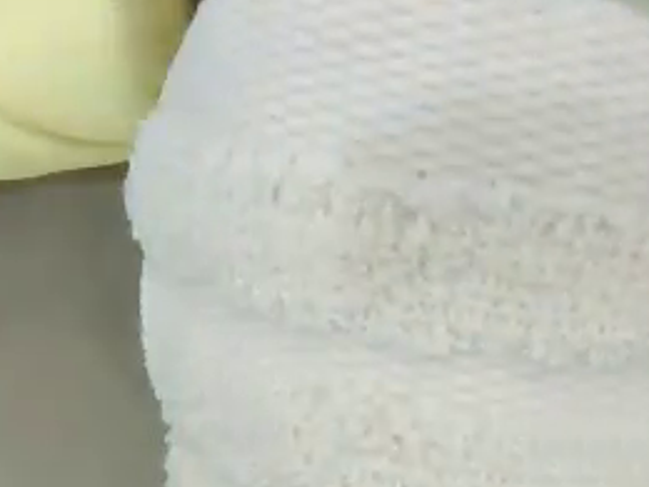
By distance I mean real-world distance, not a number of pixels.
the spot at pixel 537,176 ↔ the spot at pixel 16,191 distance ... 27.3 centimeters
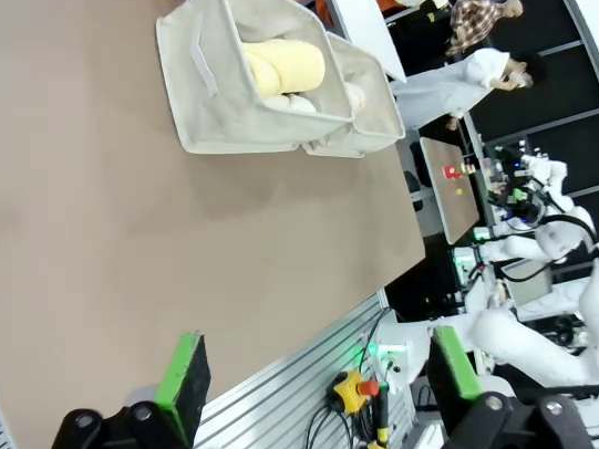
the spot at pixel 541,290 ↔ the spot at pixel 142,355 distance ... 302.6 centimeters
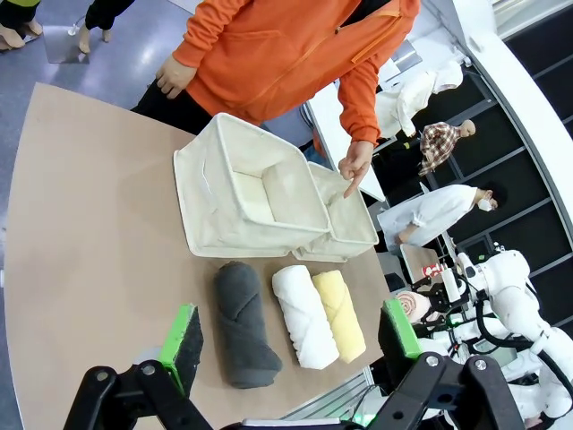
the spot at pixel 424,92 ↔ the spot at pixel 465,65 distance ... 284.2 centimeters
